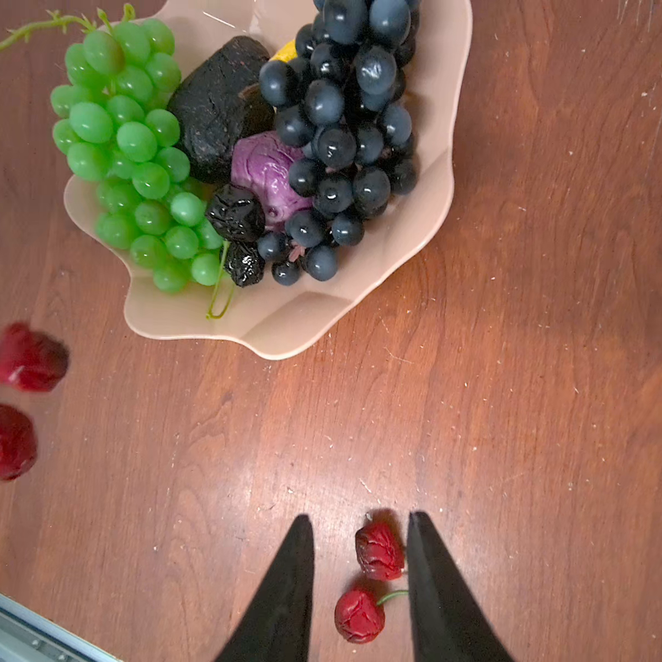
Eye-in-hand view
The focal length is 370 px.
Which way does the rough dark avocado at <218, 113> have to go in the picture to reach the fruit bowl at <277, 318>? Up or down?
down
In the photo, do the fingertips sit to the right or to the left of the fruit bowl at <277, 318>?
right
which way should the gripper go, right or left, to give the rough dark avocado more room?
right
